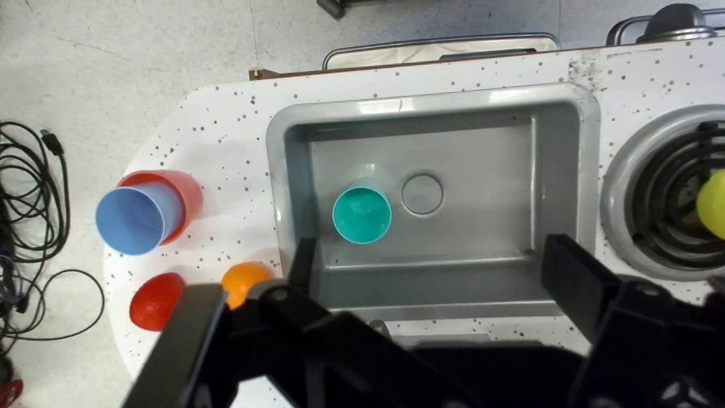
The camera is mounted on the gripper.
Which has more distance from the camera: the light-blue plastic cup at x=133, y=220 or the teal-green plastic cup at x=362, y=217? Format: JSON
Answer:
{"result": "teal-green plastic cup"}
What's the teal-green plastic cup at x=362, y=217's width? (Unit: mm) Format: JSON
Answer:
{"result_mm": 49}
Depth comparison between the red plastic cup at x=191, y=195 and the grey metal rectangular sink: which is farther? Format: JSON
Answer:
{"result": "grey metal rectangular sink"}
